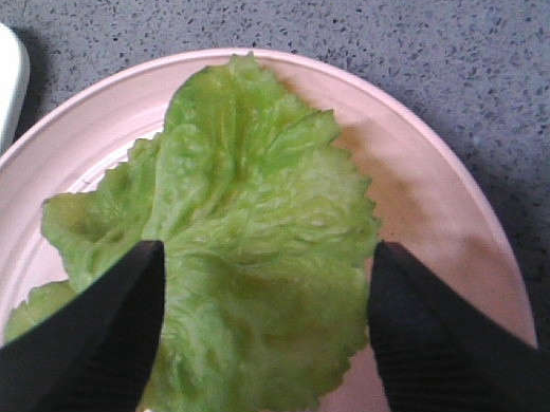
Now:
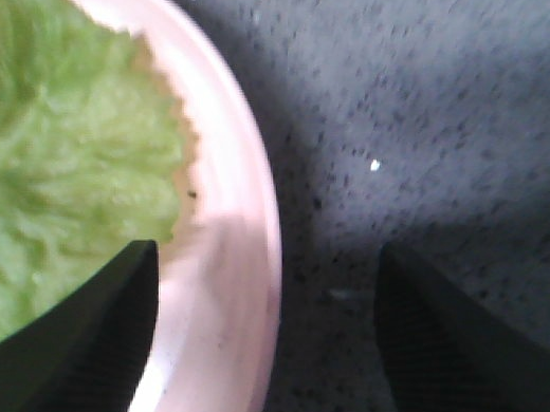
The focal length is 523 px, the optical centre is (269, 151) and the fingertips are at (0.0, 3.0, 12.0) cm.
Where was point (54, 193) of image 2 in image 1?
[259, 276]
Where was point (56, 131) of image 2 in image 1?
[263, 211]
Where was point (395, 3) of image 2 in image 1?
out of view
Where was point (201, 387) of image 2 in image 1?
out of view
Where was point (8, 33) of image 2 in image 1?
[233, 117]
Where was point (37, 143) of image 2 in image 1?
[247, 222]
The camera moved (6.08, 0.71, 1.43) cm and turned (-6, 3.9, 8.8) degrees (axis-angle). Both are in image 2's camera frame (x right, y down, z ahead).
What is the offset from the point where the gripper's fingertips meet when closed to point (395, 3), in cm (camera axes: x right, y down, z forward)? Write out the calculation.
In image 1: out of view, so can't triangulate
Depth by eye: about 16.3 cm
Right of the camera = (x - centre x) * depth / focal length = (395 - 269) * 16.3 / 523 = 3.9 cm
Down from the camera = (y - centre y) * depth / focal length = (3 - 151) * 16.3 / 523 = -4.6 cm
Offset = (right, down, depth) - fingertips = (3.9, -4.6, 16.3) - (0.0, 3.0, 12.0) = (3.9, -7.6, 4.3) cm
Is that point where the fingertips would close? no
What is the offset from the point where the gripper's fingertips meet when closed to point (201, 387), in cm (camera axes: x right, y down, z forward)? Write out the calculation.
In image 1: out of view, so can't triangulate
Depth by eye: about 13.9 cm
Right of the camera = (x - centre x) * depth / focal length = (201 - 269) * 13.9 / 523 = -1.8 cm
Down from the camera = (y - centre y) * depth / focal length = (387 - 151) * 13.9 / 523 = 6.3 cm
Offset = (right, down, depth) - fingertips = (-1.8, 6.3, 13.9) - (0.0, 3.0, 12.0) = (-1.8, 3.3, 1.9) cm
Is that point where the fingertips would close? no
